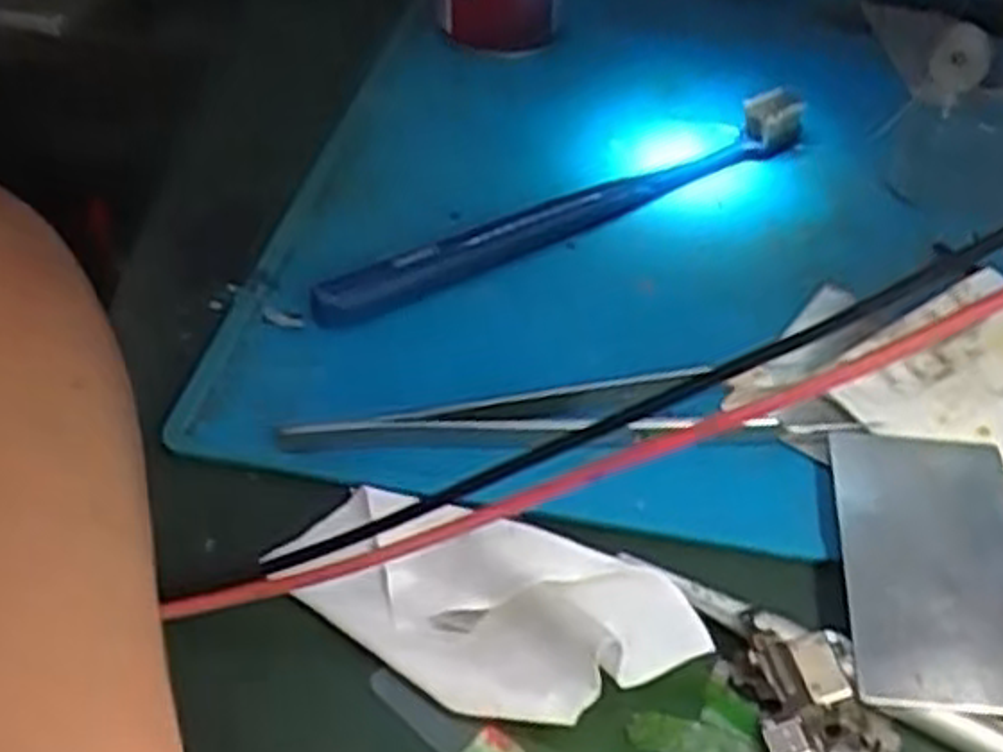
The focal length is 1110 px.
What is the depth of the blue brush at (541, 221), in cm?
34.5
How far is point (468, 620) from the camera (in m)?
0.237
